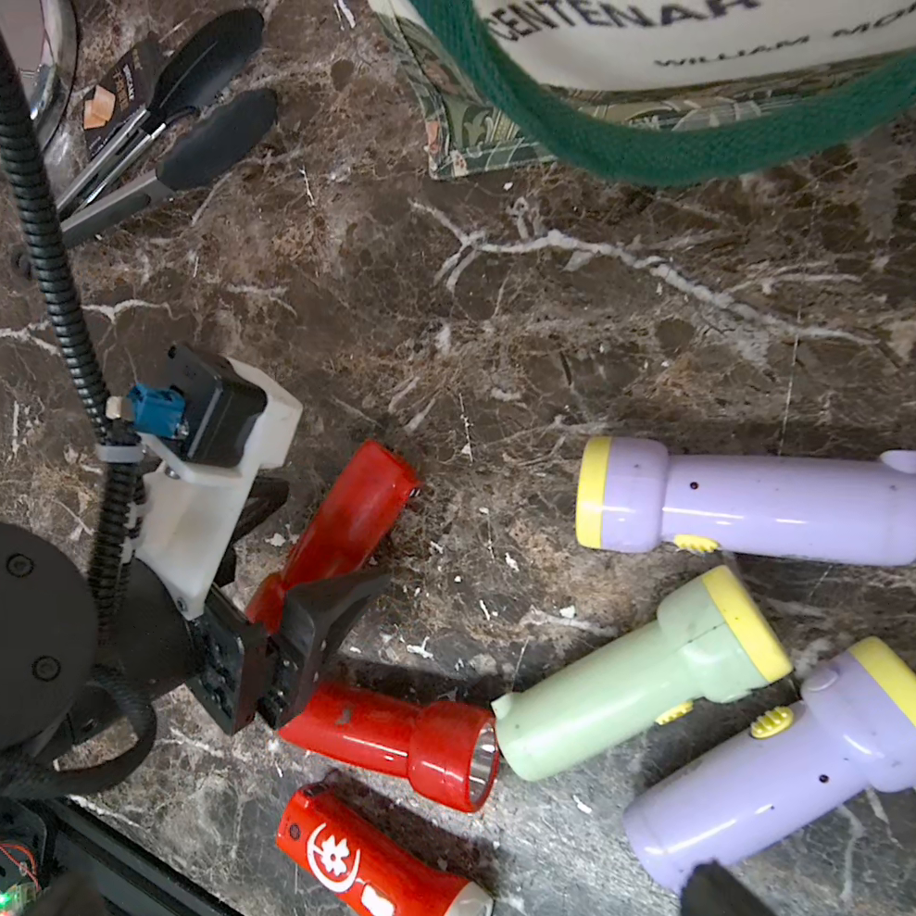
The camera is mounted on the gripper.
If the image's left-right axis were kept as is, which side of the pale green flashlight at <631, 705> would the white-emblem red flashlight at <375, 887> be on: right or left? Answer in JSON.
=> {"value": "left"}
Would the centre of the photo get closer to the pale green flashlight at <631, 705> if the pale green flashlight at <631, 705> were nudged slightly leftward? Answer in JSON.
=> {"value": "yes"}
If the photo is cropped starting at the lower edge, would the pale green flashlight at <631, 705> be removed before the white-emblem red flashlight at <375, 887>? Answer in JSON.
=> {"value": "no"}
